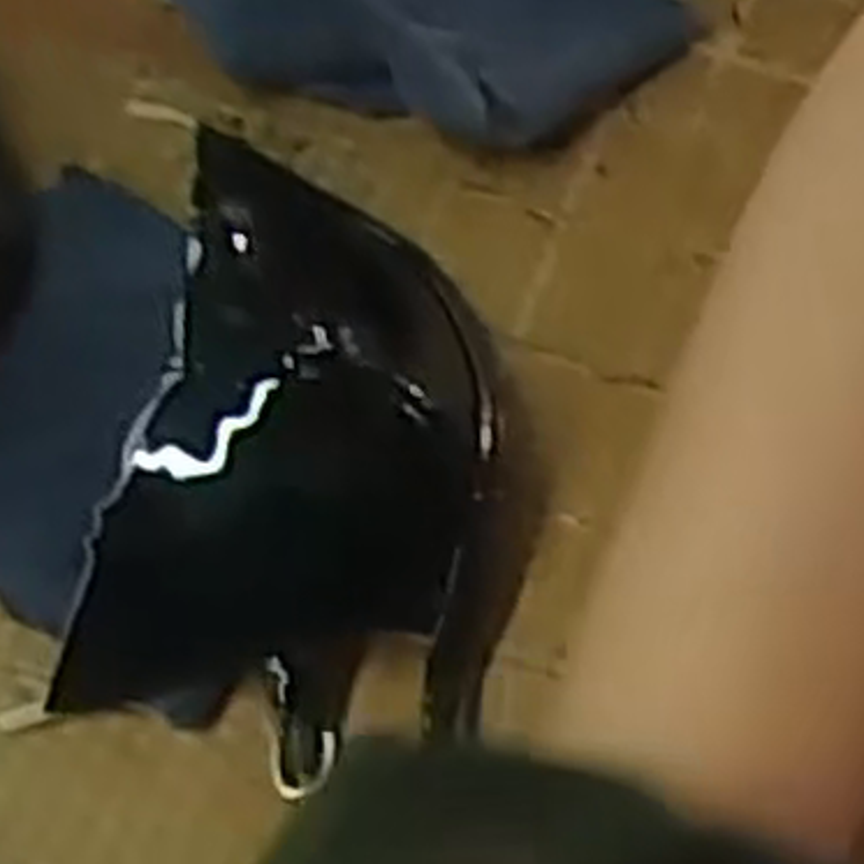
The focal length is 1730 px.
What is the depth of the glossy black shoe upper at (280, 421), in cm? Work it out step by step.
Edge pixels: (423, 248), (279, 787)
True size ≈ 12.2 cm
Apparent size = √((423 − 279)² + (787 − 248)²) = 558 px
Depth = focal length × true size ÷ apparent size = 1730 × 12.2 ÷ 558 = 37.8 cm
